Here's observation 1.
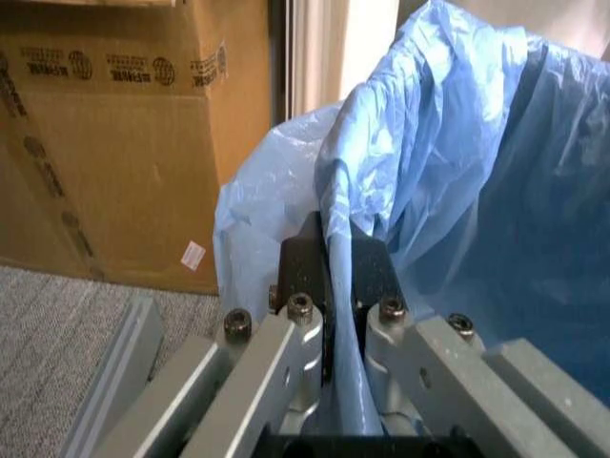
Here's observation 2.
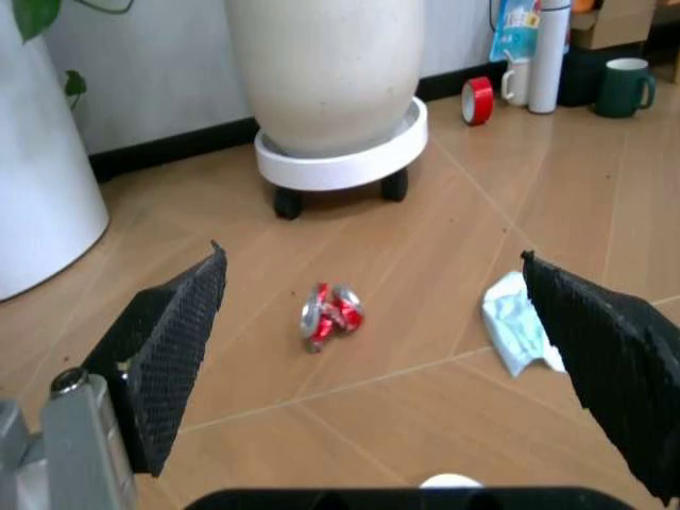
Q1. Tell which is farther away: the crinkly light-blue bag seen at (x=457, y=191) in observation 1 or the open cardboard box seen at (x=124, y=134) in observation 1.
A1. the open cardboard box

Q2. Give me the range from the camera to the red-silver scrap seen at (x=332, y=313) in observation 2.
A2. 45.6 cm

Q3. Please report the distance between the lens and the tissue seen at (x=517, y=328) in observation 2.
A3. 43.7 cm

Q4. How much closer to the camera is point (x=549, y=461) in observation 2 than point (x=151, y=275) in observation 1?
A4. 21.7 cm

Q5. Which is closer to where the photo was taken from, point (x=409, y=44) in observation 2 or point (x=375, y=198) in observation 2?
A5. point (x=409, y=44) in observation 2

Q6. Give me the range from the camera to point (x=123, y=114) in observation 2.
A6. 104.2 cm

